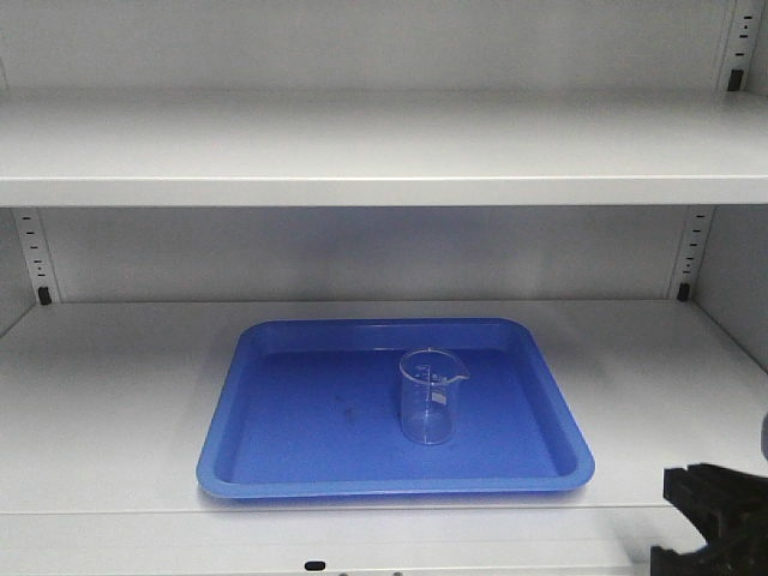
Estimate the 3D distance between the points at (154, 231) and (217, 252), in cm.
8.6
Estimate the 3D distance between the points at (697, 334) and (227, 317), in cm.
59.6
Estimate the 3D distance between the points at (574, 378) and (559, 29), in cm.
40.0
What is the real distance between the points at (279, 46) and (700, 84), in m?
0.500
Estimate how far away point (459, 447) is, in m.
0.550
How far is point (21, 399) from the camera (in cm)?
61.4
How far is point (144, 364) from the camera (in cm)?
67.8
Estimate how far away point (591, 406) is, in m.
0.614
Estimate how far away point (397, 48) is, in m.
0.686
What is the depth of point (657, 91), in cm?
70.6
